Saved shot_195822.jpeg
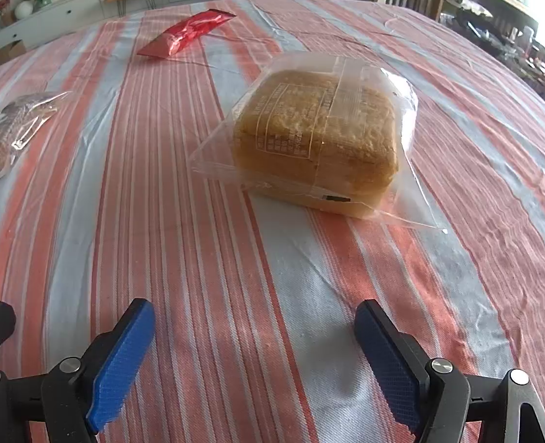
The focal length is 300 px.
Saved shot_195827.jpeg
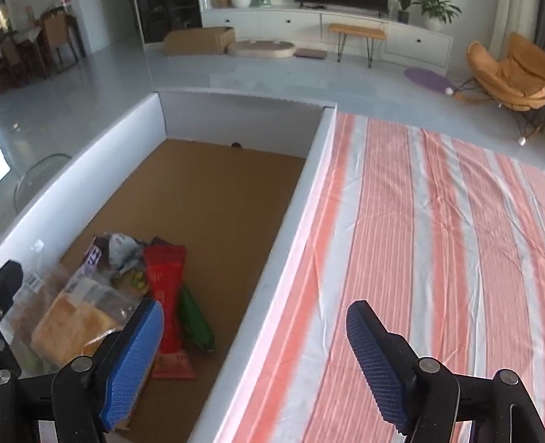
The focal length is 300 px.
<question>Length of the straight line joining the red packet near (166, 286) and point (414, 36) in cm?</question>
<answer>276.2 centimeters</answer>
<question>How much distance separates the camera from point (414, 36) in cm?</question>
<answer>203.1 centimeters</answer>
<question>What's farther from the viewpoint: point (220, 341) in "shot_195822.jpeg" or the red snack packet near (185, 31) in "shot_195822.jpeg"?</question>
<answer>the red snack packet near (185, 31) in "shot_195822.jpeg"</answer>
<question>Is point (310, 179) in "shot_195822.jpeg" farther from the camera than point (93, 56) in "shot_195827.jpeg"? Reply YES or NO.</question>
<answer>NO</answer>
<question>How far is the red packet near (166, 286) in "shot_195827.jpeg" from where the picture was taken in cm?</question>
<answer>27.3 centimeters</answer>
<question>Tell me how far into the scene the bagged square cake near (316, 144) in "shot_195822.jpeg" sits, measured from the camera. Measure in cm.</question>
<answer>11.8 centimeters</answer>
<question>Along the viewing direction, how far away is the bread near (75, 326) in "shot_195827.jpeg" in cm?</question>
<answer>22.6 centimeters</answer>
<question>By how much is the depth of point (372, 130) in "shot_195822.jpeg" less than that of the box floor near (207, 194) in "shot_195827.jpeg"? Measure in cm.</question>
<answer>29.8 centimeters</answer>
